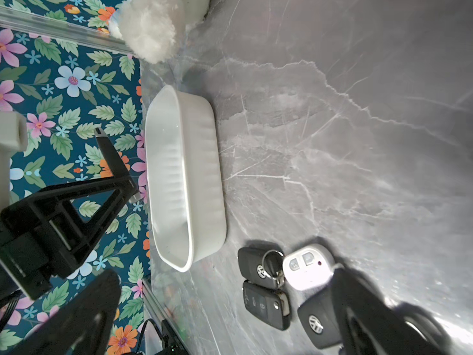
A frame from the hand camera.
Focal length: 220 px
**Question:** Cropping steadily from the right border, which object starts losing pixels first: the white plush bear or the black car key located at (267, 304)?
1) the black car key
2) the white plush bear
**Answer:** 1

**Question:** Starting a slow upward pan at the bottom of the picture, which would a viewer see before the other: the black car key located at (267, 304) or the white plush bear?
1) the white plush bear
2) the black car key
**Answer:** 2

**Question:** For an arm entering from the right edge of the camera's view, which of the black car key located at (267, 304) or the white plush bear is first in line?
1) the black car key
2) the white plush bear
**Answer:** 1

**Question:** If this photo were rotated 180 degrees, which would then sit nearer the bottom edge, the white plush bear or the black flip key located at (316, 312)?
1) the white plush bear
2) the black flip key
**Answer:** 1

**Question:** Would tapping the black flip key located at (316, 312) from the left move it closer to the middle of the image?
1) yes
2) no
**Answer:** 2

